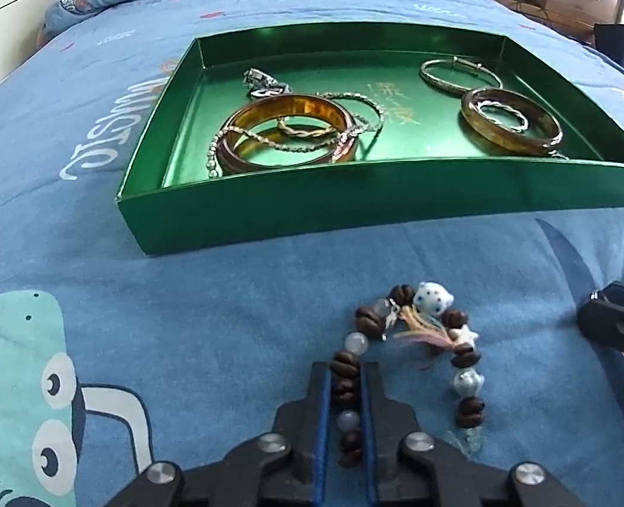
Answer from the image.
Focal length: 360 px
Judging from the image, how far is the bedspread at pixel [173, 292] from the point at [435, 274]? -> Roughly 10.8 centimeters.
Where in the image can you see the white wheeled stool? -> No white wheeled stool visible.
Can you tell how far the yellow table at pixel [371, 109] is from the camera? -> Not in the image.
